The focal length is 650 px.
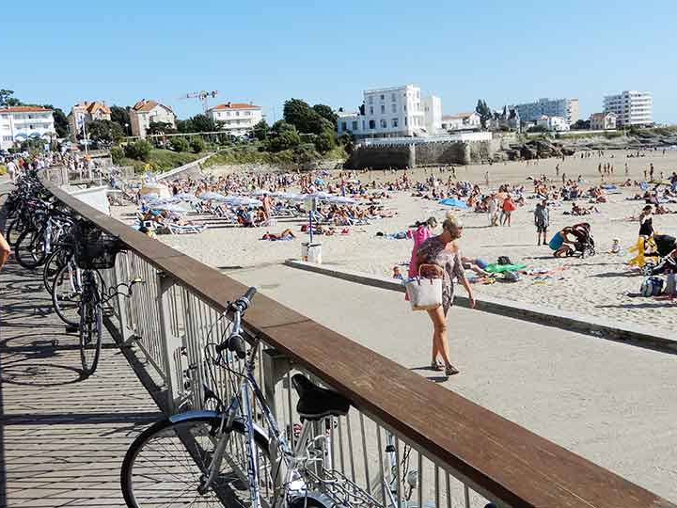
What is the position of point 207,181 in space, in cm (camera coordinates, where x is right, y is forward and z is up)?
(-1493, 7557, 834)

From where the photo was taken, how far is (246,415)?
2.48 meters

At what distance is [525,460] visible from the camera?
4.32 feet

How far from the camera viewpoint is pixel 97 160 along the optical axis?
5816 centimetres

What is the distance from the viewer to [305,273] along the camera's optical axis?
16.0m

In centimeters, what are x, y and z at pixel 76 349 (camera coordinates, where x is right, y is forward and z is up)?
(-216, 554, -79)

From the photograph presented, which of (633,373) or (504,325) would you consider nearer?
(633,373)

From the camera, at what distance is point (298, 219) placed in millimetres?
33907

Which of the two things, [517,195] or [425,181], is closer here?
[517,195]

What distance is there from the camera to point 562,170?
72120 mm

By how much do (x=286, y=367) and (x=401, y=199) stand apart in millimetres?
42968

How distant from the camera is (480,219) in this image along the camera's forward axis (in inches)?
1198

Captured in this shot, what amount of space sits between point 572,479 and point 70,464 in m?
3.04

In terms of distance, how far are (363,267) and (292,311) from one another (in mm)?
15144

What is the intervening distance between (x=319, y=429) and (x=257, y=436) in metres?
0.40

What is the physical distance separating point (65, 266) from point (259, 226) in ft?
79.8

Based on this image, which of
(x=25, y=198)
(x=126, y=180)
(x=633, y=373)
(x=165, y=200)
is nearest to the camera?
(x=633, y=373)

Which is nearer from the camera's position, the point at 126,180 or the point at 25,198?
the point at 25,198

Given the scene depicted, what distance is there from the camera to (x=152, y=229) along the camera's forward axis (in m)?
28.5

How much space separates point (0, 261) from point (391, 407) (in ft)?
15.2

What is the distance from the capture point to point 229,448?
3.04m

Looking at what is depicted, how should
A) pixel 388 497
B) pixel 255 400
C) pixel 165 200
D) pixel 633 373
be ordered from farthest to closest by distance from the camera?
1. pixel 165 200
2. pixel 633 373
3. pixel 255 400
4. pixel 388 497

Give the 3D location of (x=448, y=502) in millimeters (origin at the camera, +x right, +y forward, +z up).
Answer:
(299, 1743, -673)
